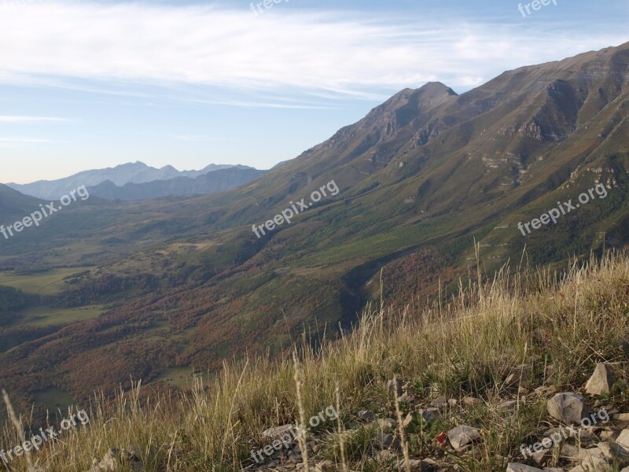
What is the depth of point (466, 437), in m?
4.141
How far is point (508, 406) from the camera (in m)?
4.605
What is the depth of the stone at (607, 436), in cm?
388.5
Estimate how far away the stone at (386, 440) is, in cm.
444.1
